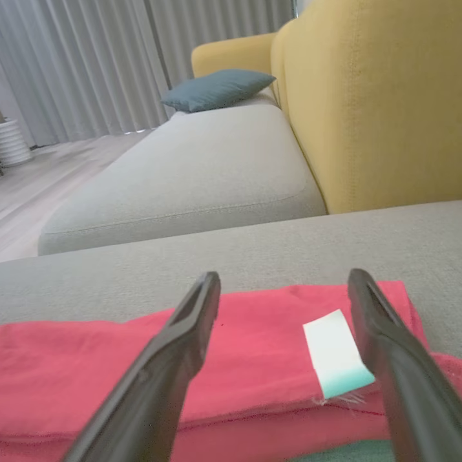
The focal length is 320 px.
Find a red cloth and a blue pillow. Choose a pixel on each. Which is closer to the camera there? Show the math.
Red cloth: at (18, 378), depth ≈ 19.6 cm
Blue pillow: at (208, 92), depth ≈ 149.0 cm
Compare the depths: 19.6 < 149.0
Closer: red cloth
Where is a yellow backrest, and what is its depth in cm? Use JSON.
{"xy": [411, 73], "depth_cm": 41.3}
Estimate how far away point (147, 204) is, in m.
0.587
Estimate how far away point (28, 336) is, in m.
0.223
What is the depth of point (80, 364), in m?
0.207
